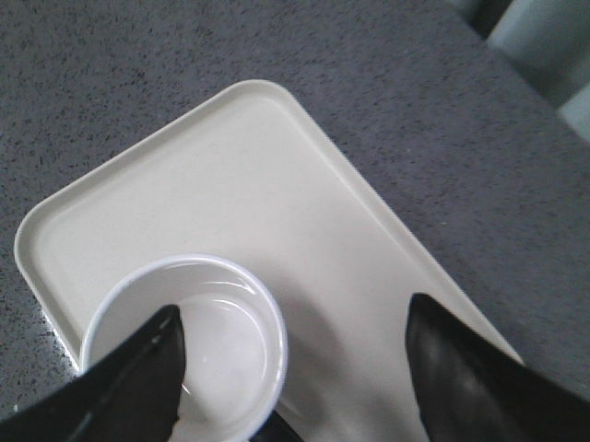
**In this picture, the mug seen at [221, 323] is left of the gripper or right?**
left

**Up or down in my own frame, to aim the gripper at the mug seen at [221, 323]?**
down

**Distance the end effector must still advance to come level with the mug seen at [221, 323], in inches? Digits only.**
6

